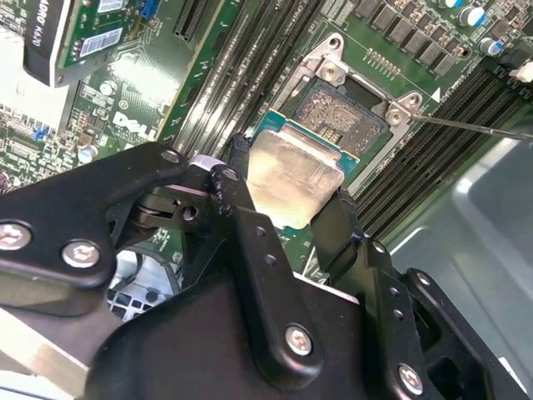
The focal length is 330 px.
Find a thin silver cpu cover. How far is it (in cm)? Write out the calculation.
Position in the image: (295, 175)
Edge pixels: (250, 157), (326, 200)
Span in pixels = √((326 - 250)² + (200 - 157)²) = 87 px
Actual span ≈ 4.0 cm
Distance from the camera = focal length · actual span / span in pixels = 330 · 4.0 / 87 = 15.2 cm
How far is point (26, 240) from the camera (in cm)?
5.7
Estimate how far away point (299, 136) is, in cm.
13.6
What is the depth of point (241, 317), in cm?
6.8
